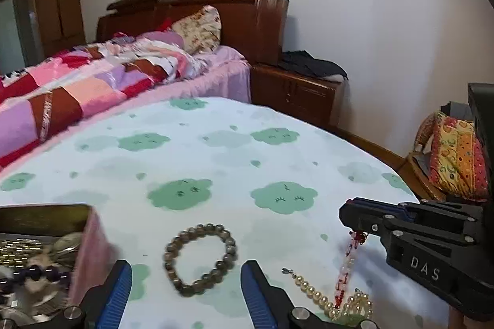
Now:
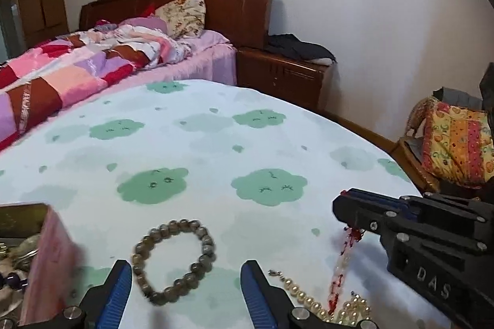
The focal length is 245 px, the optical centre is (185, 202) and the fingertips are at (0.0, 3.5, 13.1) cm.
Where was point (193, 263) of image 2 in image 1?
[218, 261]
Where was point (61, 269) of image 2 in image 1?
[99, 264]
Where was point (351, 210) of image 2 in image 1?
[355, 216]
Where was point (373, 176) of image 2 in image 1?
[377, 188]
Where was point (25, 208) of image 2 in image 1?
[62, 209]
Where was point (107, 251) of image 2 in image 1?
[139, 251]
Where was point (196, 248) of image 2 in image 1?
[220, 249]
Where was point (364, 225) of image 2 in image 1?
[366, 228]
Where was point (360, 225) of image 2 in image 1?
[363, 228]
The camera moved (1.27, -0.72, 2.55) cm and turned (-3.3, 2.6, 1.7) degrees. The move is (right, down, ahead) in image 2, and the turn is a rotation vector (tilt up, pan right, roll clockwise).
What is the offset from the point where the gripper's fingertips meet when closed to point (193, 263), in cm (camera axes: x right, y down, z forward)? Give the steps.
Same point in image 1: (218, 261)
Lens distortion: small
With the camera's turn undone = (218, 261) rotated by (3.3, -2.6, -1.7) degrees = (208, 245)
Shift in y = 245 − 263 = -18 px
Pixels from centre = 245 − 202 = 43 px
Depth = (focal length × move down − pixels from centre × move ahead) ÷ shift = (245 × (-0.72) − 43 × 2.55) ÷ (-18) = (-176.4 − 109.65) ÷ (-18) = -286.05 ÷ (-18) = 15.9 cm
Right of the camera = (x − centre x) × depth ÷ focal length = (193 − 185) × 15.9 ÷ 245 = 0.5 cm
Down from the camera = (y − centre y) × depth ÷ focal length = (263 − 202) × 15.9 ÷ 245 = 4.0 cm
From the fingertips = (right, down, depth) − fingertips = (0.5, 4.0, 15.9) − (0.0, 3.5, 13.1) = (0.5, 0.5, 2.8) cm
Between the fingers? no
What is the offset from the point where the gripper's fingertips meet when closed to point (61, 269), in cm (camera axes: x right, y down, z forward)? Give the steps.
Same point in image 1: (99, 264)
Lens distortion: too large to triangulate
Depth ≈ 14.6 cm
Right of the camera ≈ -8.4 cm
Down from the camera ≈ 4.5 cm
From the fingertips = (right, down, depth) − fingertips = (-8.4, 4.5, 14.6) − (0.0, 3.5, 13.1) = (-8.4, 1.0, 1.5) cm
Between the fingers? no
